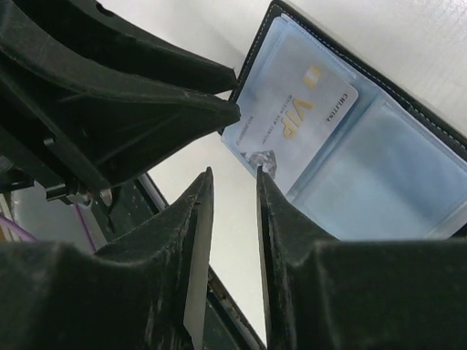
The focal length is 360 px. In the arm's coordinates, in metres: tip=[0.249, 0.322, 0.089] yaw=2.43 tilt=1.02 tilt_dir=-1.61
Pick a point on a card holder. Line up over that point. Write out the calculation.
Card holder: at (358, 154)
Where the gripper would land: (324, 156)
Error right in the image ≈ 0.018 m
Error up in the image ≈ 0.004 m
Image right, in the arm's axes = (cos(yaw), sin(yaw)) = (cos(2.43), sin(2.43)) = (-0.757, 0.653)
Image up, in the arm's axes = (-sin(yaw), cos(yaw)) = (-0.653, -0.757)
Move = error right × image right + error up × image up = 0.018 × (-0.757, 0.653) + 0.004 × (-0.653, -0.757) = (-0.016, 0.009) m
Goal = tip + move = (0.249, 0.322) + (-0.016, 0.009) = (0.233, 0.331) m
Length of the move = √((-0.016)² + 0.009²) = 0.018 m
Lined up before moving (within 0.02 m)? 0.018 < 0.02, so yes
